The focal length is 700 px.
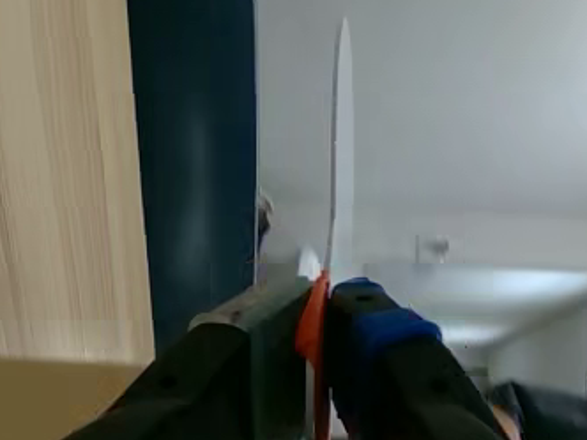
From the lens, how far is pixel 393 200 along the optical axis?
2.778m

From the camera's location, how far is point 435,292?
9.727 ft

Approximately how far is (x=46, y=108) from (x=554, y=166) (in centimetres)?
220.6

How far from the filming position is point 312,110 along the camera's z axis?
2192 mm

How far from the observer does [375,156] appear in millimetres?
2439

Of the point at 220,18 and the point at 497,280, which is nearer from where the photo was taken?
the point at 220,18

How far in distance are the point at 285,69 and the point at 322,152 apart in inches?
19.90

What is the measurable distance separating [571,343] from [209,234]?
2.520m

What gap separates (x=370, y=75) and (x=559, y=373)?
1.665 metres

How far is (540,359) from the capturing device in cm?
305.2

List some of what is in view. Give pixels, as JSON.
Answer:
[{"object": "disc", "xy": [340, 149]}]

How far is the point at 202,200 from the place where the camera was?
60.6 cm

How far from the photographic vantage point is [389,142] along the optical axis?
232.2 centimetres

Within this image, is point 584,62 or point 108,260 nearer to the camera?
point 108,260

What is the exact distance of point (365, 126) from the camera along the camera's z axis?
2.251 m

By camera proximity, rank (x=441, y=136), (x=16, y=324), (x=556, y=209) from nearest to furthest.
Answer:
1. (x=16, y=324)
2. (x=441, y=136)
3. (x=556, y=209)

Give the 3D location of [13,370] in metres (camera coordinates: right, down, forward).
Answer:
(-0.094, 0.051, 0.245)

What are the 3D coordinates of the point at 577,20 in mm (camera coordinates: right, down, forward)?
(673, -477, 1612)
